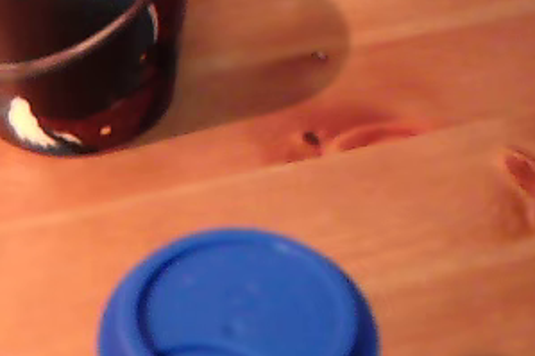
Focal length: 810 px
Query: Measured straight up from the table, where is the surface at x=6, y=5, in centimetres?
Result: Around 6.4 centimetres
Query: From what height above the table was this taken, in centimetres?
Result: Around 19.9 centimetres
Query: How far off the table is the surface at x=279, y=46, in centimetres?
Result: Around 0.0 centimetres
